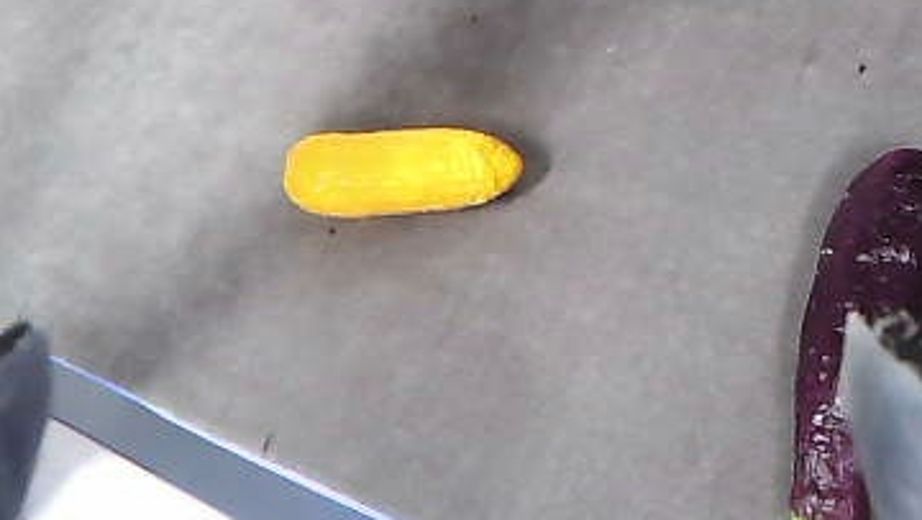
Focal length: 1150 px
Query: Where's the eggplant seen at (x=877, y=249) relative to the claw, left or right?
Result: right
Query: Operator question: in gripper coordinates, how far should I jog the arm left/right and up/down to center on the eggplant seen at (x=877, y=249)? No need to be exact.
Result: right: 154 mm, down: 126 mm
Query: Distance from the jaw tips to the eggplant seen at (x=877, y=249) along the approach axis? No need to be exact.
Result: about 269 mm
